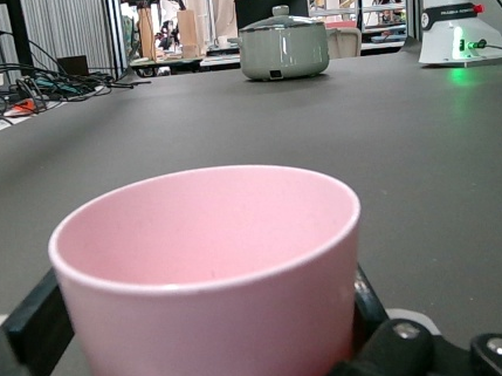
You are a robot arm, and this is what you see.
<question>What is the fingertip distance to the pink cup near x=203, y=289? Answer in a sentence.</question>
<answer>From the end effector fingertips to the pink cup near x=203, y=289 it is 7.8 centimetres.</answer>
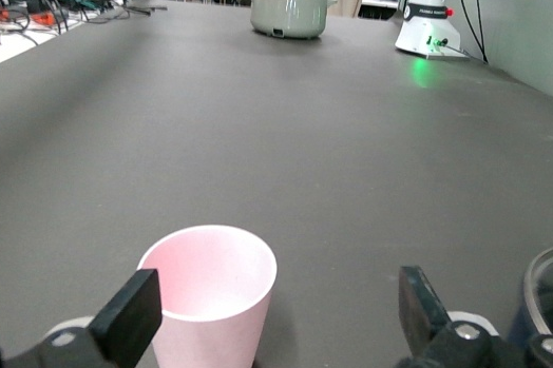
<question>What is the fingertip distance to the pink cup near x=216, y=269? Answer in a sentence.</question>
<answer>From the end effector fingertips to the pink cup near x=216, y=269 it is 10.6 centimetres.</answer>
